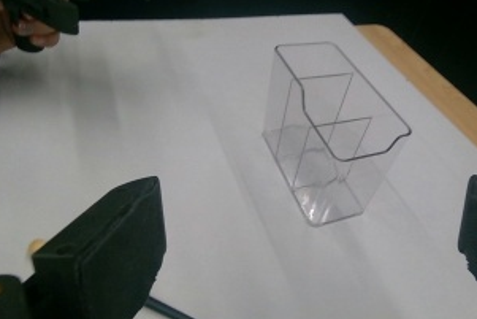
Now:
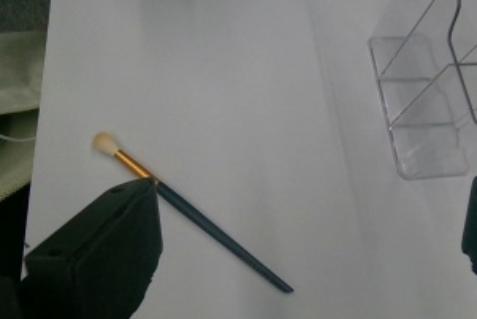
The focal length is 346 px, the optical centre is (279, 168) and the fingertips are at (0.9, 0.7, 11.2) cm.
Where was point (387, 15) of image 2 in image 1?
[268, 111]
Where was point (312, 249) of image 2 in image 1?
[247, 301]
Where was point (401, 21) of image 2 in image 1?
[275, 110]
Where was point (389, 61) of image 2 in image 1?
[277, 141]
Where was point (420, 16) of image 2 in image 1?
[285, 104]
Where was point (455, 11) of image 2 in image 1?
[302, 93]
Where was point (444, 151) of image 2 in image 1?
[339, 199]
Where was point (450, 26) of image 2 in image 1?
[302, 102]
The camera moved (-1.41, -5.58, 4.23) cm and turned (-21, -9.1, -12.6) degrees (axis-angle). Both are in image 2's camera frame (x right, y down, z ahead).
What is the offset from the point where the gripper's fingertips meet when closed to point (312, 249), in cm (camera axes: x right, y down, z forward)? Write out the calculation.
Match in image 1: (247, 301)
Lens distortion: small
Corrected for the turn = (247, 301) rotated by (21, 9.1, 12.6) degrees = (290, 165)
Disparity in y = 165 - 249 = -84 px
Pixels from centre = 165 - 168 = -3 px
Depth = (focal length × move down - pixels from centre × move ahead) / disparity = (346 × (-5.58) - (-3) × 4.23) / (-84) = (-1930.68 - (-12.69)) / (-84) = -1917.99 / (-84) = 22.8 cm
Right of the camera = (x - centre x) × depth / focal length = (312 - 279) × 22.8 / 346 = 2.2 cm
Down from the camera = (y - centre y) × depth / focal length = (249 - 168) × 22.8 / 346 = 5.3 cm
From the fingertips = (right, down, depth) - fingertips = (2.2, 5.3, 22.8) - (0.9, 0.7, 11.2) = (1.3, 4.6, 11.6) cm
Would closing now pinch that exact spot? no
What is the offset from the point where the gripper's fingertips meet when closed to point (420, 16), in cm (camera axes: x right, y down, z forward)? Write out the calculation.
Match in image 1: (285, 104)
Lens distortion: small
Corrected for the turn = (285, 104) rotated by (21, 9.1, 12.6) degrees = (378, -36)
Disparity in y = -36 - 16 = -52 px
Pixels from centre = -36 - 168 = -204 px
Depth = (focal length × move down - pixels from centre × move ahead) / disparity = (346 × (-5.58) - (-204) × 4.23) / (-52) = (-1930.68 - (-862.92)) / (-52) = -1067.76 / (-52) = 20.5 cm
Right of the camera = (x - centre x) × depth / focal length = (420 - 279) × 20.5 / 346 = 8.4 cm
Down from the camera = (y - centre y) × depth / focal length = (16 - 168) × 20.5 / 346 = -9.0 cm
From the fingertips = (right, down, depth) - fingertips = (8.4, -9.0, 20.5) - (0.9, 0.7, 11.2) = (7.5, -9.7, 9.3) cm
Would closing now pinch that exact spot? no
